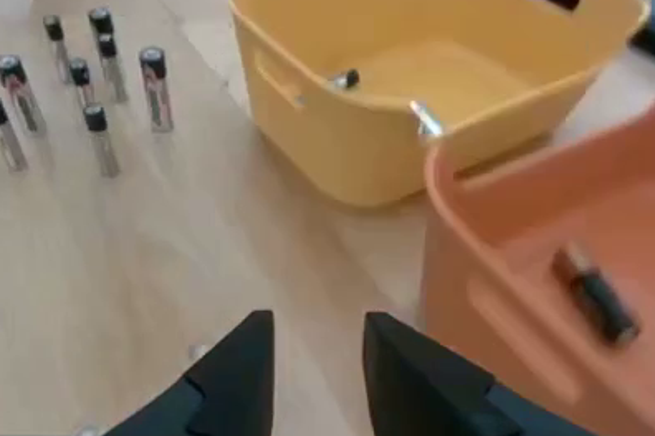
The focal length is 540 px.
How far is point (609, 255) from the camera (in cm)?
26.3
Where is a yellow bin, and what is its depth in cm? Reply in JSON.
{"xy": [478, 25], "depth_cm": 36.9}
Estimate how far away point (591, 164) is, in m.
0.263
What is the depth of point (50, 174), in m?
0.304
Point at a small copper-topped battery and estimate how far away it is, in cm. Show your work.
Position in the image: (578, 273)
Endpoints: (560, 251), (629, 339)
Size in the image = √((629 − 560)² + (339 − 251)²) = 112 px
Actual size ≈ 4.8 cm
Distance from the camera = focal length × actual size ÷ size in the image = 540 × 4.8 ÷ 112 = 23.1 cm
